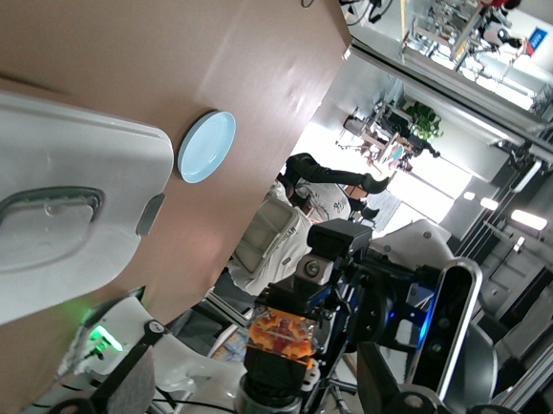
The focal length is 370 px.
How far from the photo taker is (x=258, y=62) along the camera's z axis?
87.4cm

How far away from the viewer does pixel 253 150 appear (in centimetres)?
116.2

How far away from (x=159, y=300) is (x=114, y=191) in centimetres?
84.9

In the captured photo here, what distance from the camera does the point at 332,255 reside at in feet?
0.995

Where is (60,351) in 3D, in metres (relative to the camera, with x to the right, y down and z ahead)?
(-0.495, 0.332, 0.841)

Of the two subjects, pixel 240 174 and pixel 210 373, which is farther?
pixel 240 174

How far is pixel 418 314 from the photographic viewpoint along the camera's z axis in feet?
1.014

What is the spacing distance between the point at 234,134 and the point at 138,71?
0.419 metres

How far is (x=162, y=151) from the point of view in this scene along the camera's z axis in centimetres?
47.7

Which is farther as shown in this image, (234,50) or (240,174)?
(240,174)

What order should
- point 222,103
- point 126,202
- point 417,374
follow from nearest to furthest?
point 417,374, point 126,202, point 222,103

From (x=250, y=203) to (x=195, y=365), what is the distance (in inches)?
26.99

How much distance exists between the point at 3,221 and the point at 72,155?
0.267 ft

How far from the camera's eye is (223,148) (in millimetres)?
952

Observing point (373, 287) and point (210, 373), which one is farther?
point (210, 373)

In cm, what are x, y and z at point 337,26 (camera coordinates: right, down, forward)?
(19.4, -57.4, 117.7)

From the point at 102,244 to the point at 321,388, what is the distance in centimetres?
32.0

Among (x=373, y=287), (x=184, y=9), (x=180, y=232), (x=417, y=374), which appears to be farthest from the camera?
(x=180, y=232)

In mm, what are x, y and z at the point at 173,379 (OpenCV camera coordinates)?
(-243, 406, 863)

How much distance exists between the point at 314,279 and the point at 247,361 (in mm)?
93

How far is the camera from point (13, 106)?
285 millimetres

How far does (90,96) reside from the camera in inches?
20.54

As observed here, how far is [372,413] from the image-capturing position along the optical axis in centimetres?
12.3
